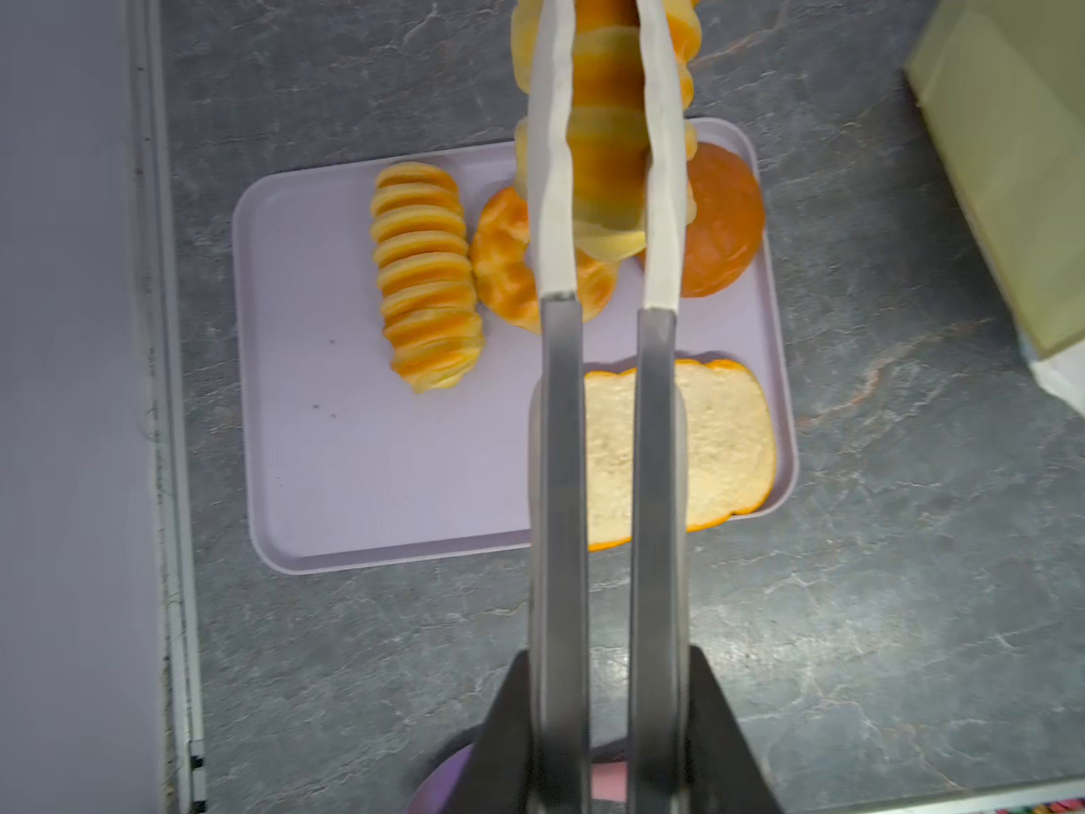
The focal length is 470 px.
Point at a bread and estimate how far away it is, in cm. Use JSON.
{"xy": [426, 280], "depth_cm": 30.8}
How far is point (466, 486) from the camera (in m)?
0.34
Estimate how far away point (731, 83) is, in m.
0.36
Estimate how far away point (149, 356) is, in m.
0.35
